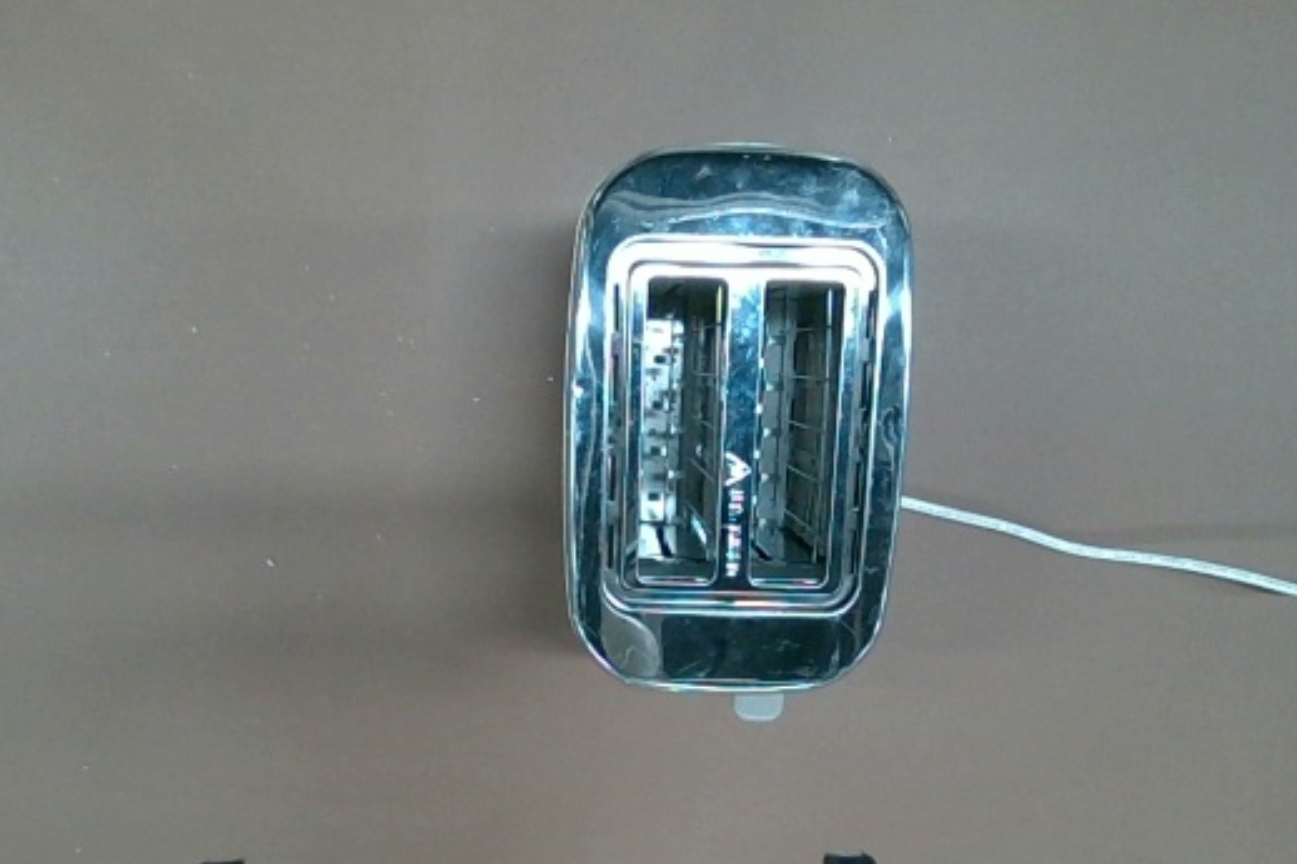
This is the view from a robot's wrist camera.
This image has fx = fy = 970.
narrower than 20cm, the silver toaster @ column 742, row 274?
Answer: Yes.
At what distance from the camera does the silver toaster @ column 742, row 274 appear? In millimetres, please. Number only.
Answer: 429
